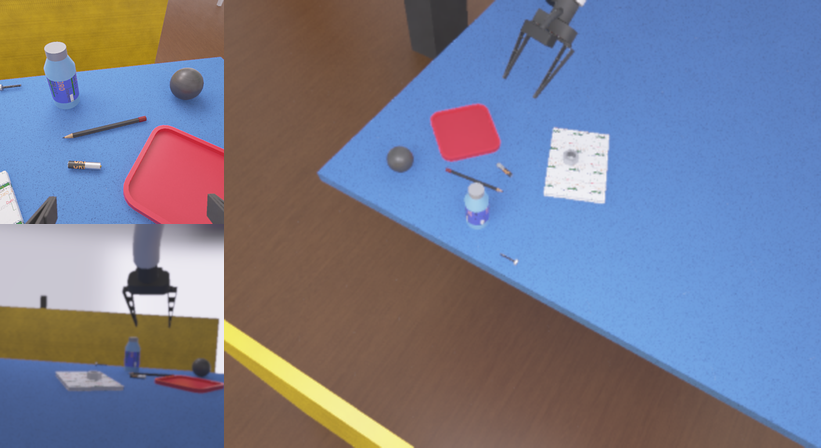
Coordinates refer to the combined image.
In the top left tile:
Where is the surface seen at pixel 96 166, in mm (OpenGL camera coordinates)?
(-21, -73, -263)

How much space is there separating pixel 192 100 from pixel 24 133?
29.6 cm

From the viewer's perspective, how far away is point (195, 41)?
2015mm

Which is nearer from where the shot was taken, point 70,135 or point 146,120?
point 70,135

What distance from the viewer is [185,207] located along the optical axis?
9.37 inches

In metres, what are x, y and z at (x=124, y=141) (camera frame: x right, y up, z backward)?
(0.020, -0.045, -0.301)

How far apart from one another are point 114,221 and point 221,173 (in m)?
0.157

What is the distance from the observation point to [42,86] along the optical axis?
0.379 meters

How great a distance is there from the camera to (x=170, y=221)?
228mm

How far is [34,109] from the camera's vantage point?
34.1cm

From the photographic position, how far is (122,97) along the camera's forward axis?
36.3 cm

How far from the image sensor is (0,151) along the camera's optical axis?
0.940 feet

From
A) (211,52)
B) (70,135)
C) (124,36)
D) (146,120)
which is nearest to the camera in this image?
(70,135)

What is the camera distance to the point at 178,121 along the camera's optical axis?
1.076ft

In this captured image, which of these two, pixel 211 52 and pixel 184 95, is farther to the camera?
pixel 211 52

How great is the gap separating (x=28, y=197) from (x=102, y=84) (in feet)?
0.758

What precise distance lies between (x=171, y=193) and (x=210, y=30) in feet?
7.885
